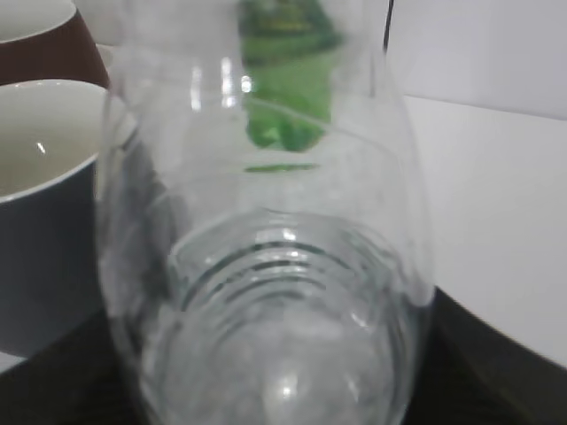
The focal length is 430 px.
[request] Does the spot at <434, 321> or the spot at <97, 30> sit farther from the camera?
[reply] The spot at <97, 30>.
[request] How much farther away does the spot at <479, 50> sit than the spot at <514, 208>?
[reply] Around 91 millimetres.
[request] Is the spot at <470, 380> more than 37 millimetres from where the picture was taken?
[reply] Yes.
